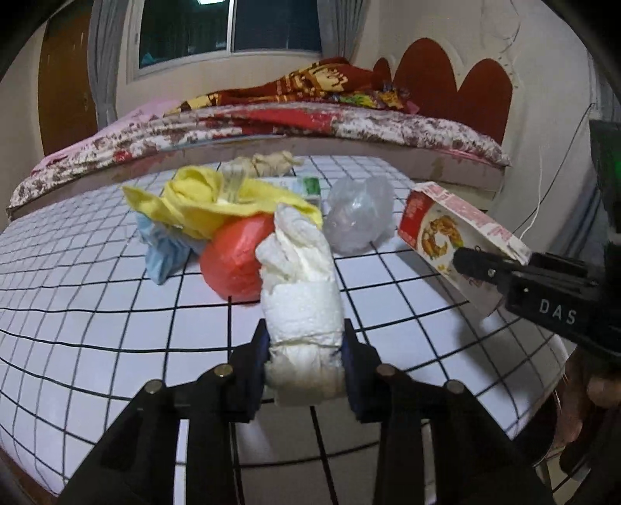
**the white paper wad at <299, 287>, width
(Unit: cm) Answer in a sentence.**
In reality, the white paper wad at <299, 287> is 3.7 cm wide.

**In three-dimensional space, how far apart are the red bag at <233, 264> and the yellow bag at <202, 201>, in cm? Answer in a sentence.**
The distance from the red bag at <233, 264> to the yellow bag at <202, 201> is 5.4 cm.

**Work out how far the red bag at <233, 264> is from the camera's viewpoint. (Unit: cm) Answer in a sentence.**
From the viewpoint of this photo, the red bag at <233, 264> is 14.6 cm away.

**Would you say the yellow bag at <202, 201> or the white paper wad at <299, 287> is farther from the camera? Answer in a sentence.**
Of the yellow bag at <202, 201> and the white paper wad at <299, 287>, the one farther from the camera is the yellow bag.

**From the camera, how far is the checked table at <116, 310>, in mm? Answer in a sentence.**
From the lens, the checked table at <116, 310> is about 156 mm away.

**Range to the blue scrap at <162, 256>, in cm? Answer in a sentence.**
In this image, the depth of the blue scrap at <162, 256> is roughly 17.8 cm.

